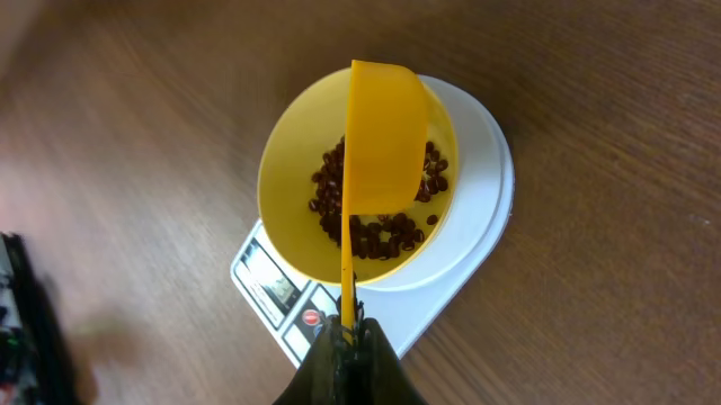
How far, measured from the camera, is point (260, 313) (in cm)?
28.7

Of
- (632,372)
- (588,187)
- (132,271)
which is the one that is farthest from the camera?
(132,271)

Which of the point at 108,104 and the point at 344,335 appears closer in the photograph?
the point at 344,335

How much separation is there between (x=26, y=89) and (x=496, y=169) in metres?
0.79

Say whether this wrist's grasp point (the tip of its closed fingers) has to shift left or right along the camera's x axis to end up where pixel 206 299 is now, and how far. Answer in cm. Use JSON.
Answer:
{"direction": "left", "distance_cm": 13.9}

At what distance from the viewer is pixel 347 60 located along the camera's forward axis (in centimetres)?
31.6

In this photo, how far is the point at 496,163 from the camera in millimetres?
208

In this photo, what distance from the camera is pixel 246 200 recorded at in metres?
0.34

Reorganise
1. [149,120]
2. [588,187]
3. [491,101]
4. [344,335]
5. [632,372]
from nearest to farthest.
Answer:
[344,335] < [632,372] < [588,187] < [491,101] < [149,120]

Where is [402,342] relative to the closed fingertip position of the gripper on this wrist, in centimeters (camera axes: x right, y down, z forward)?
(2.8, 5.2, 13.2)

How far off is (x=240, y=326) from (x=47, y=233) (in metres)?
0.38

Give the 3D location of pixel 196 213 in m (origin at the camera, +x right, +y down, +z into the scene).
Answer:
(-0.162, 0.011, 0.367)

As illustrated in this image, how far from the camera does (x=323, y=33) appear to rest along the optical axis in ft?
1.10

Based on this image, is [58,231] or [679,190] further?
[58,231]

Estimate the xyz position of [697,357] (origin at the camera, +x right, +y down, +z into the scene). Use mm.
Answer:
(168, 77, 179)

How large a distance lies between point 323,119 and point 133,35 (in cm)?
42.4

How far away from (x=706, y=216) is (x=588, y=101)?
3.42 inches

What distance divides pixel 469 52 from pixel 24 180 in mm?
670

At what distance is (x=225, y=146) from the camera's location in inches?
14.40

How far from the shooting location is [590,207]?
0.21m

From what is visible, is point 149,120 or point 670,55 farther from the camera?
point 149,120

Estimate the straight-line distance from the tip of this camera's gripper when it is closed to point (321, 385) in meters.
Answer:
0.04

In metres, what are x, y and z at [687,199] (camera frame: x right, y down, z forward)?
(0.176, -0.001, 0.192)

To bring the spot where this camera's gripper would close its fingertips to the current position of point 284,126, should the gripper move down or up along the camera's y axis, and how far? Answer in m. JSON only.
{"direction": "up", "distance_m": 0.081}

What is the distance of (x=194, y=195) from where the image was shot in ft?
1.22

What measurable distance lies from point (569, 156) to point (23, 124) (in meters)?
0.79

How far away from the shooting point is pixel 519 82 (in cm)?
24.5
